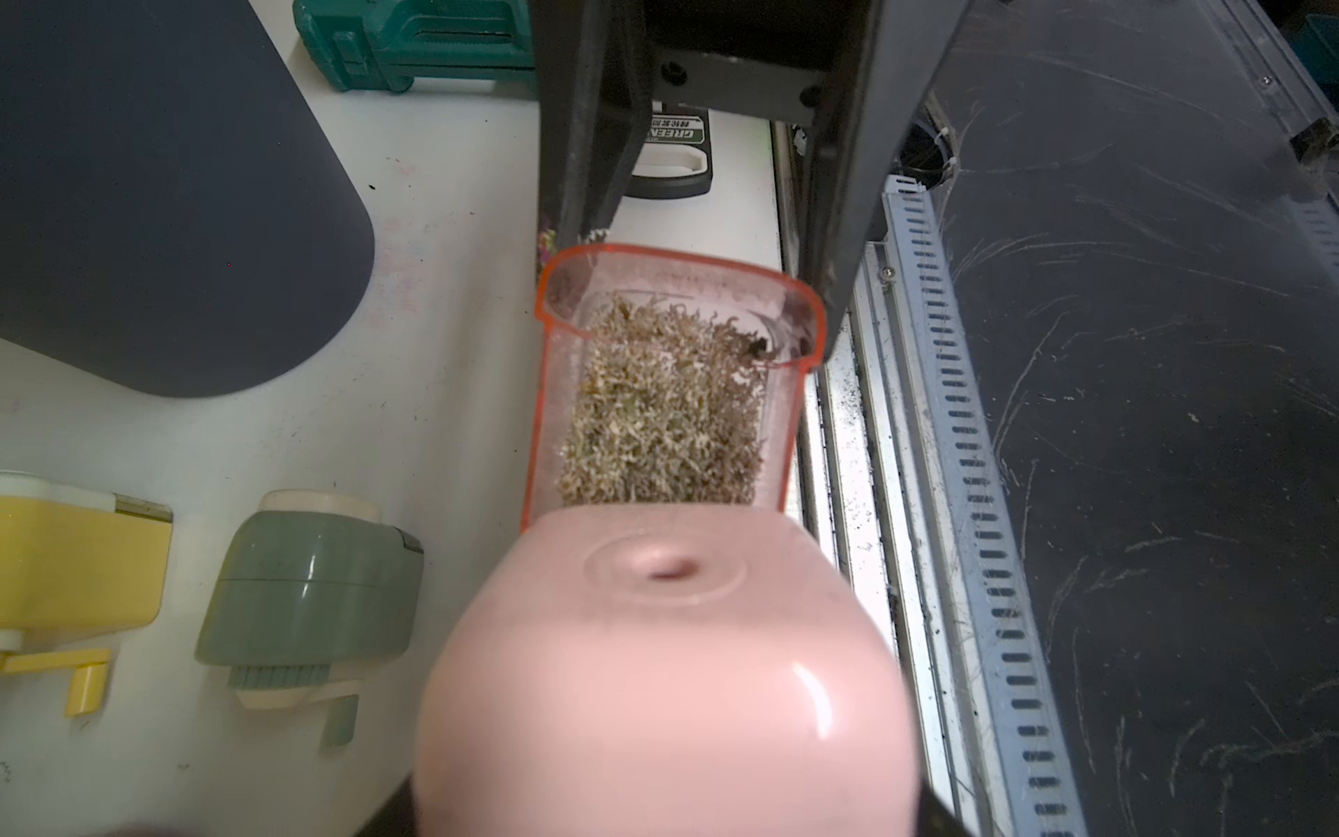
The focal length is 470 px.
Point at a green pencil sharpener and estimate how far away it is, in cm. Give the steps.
Pixel: (314, 602)
Opposite edges: (223, 562), (402, 652)
Size in pixels = √((402 - 223)² + (652 - 562)²) = 200 px
Physical size ≈ 8.7 cm
Distance from the camera = focal length · physical size / size in pixels = 470 · 8.7 / 200 = 20.4 cm
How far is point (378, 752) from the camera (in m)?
0.235
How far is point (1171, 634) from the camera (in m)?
0.279
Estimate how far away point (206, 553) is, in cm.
26.3
